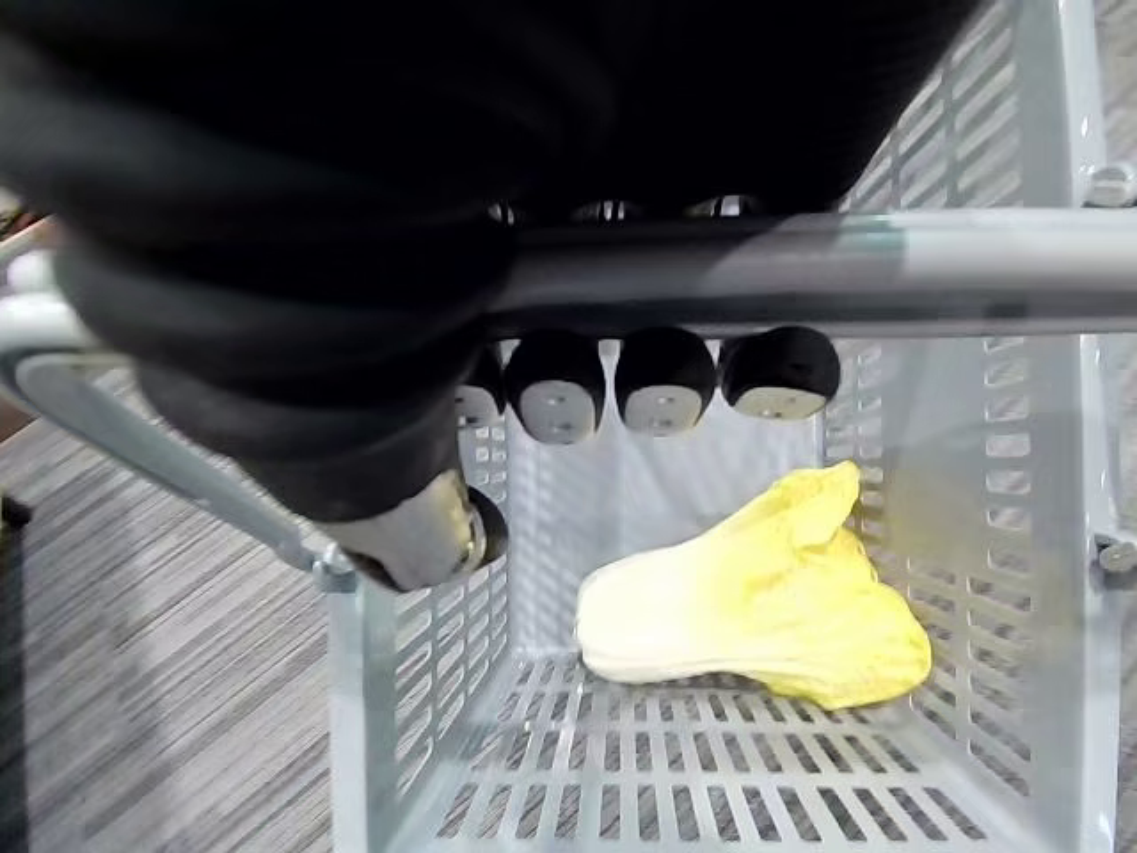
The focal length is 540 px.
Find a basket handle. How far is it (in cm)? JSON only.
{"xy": [851, 278], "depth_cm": 7.3}
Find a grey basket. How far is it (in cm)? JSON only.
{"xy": [1049, 534], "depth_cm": 18.4}
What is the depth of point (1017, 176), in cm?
17.4
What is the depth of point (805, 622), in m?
0.284
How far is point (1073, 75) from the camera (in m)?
0.153
